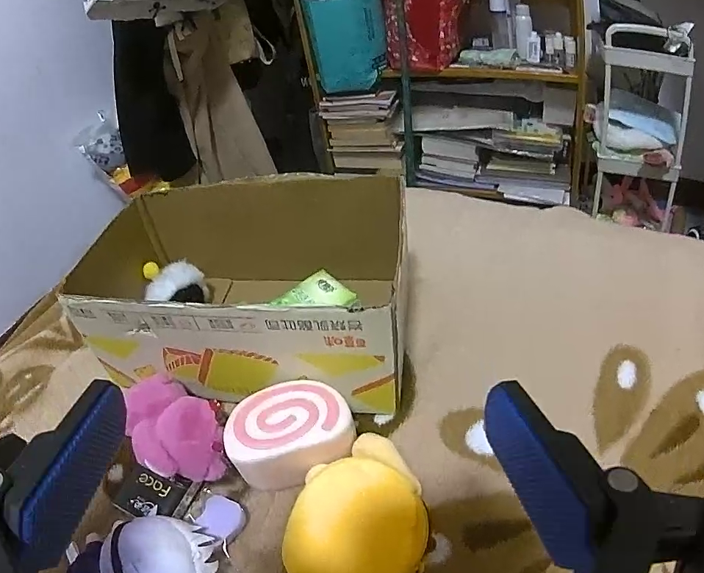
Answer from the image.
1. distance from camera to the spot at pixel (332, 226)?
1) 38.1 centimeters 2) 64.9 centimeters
1)
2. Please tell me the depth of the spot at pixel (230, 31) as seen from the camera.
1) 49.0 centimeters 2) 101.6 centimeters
2)
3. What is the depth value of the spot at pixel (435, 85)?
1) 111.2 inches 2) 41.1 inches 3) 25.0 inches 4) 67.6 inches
2)
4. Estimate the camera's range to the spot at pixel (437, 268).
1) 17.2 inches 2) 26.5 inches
1)
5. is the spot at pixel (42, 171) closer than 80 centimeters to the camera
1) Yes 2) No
2)
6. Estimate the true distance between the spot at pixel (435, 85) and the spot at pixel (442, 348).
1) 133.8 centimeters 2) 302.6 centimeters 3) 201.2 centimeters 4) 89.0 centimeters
4)
